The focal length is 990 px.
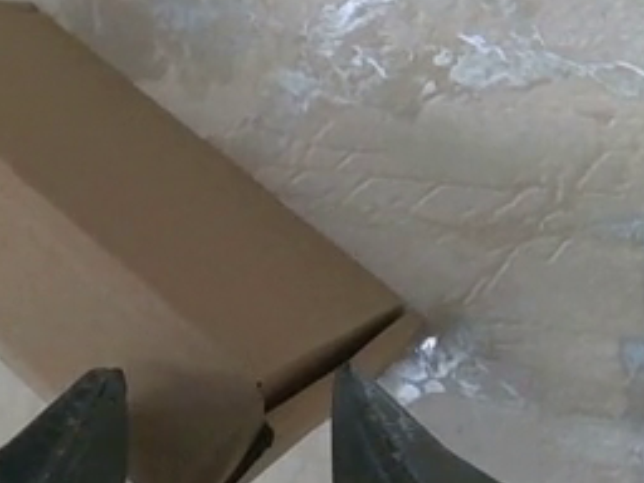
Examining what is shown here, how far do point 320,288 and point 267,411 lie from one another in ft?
0.17

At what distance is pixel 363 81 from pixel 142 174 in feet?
0.19

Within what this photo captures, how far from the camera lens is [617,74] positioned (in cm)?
21.0

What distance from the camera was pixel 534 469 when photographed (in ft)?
0.74

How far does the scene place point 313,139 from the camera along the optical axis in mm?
236

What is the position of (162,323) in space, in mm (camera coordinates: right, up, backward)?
(-26, -13, -159)

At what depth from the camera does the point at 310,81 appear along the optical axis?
235mm

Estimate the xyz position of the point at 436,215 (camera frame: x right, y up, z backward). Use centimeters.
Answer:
(2.5, 0.6, -22.8)

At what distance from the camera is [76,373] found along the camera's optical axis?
163 mm

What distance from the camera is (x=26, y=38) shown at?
0.765ft

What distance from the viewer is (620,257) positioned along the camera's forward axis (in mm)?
215

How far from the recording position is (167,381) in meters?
0.16

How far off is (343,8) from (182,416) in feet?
0.37

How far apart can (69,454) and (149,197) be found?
3.81 inches

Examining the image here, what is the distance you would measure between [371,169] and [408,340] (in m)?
0.04

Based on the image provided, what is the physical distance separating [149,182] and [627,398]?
4.40 inches

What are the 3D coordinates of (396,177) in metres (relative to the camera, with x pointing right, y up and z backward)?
(0.016, 0.015, -0.230)

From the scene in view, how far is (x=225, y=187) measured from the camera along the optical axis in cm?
22.6
